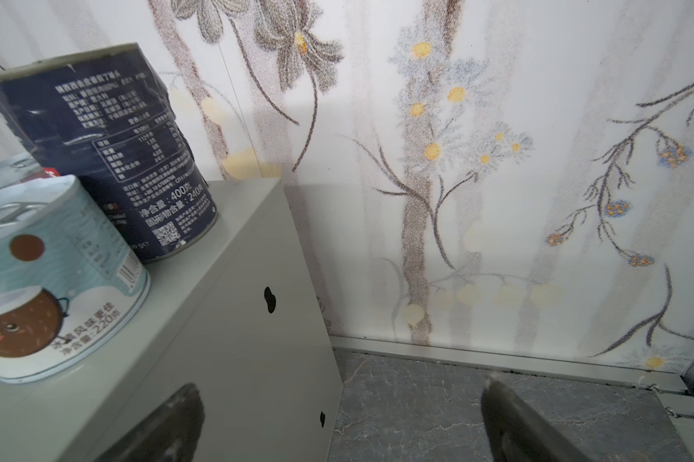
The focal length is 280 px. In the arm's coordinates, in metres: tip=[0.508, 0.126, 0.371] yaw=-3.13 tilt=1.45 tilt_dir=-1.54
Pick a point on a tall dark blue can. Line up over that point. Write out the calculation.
Tall dark blue can: at (86, 111)
Spot straight below the gripper: below the picture
Offset right in the picture ≈ -0.108 m
Offset up in the picture ≈ 0.096 m
Picture right, in the arm's axes = (cos(yaw), sin(yaw)) = (cos(-3.13), sin(-3.13)) = (-1.000, -0.012)
Picture up, in the arm's axes = (-sin(yaw), cos(yaw)) = (0.012, -1.000)
Move = offset right · picture right + offset up · picture up = -0.108 · (-1.000, -0.012) + 0.096 · (0.012, -1.000) = (0.109, -0.095) m
Target = tip + move = (0.508, 0.126) + (0.109, -0.095) = (0.617, 0.031) m
Distance to move = √(0.109² + (-0.095)²) = 0.145 m
Already lined up (within 0.02 m)? 0.145 ≥ 0.02, so no
